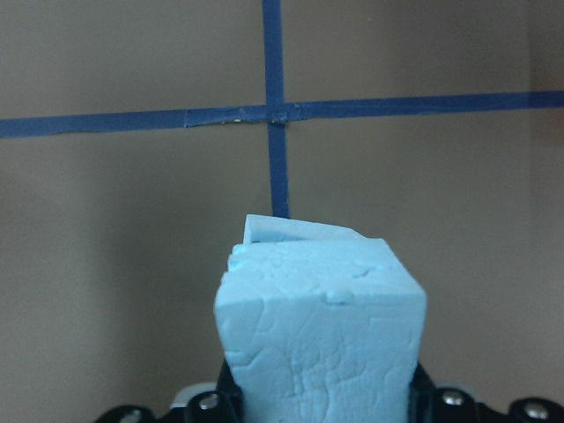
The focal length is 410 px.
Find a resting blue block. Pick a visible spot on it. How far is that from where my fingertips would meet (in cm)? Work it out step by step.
Where the fingertips would meet: pixel (316, 359), depth ≈ 16.0 cm
Resting blue block: pixel (320, 317), depth ≈ 11.5 cm
Forward = object depth − fingertip depth = 11.5 − 16.0 = -4.5 cm
Right of the fingertips ≈ -0.2 cm
Down from the fingertips ≈ -2.8 cm
Total distance = √(forward² + right² + down²) = √((-4.5)² + (-0.2)² + (-2.8)²) = 5.3 cm
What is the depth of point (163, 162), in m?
0.227
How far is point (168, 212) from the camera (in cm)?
23.0
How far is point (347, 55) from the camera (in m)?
0.229
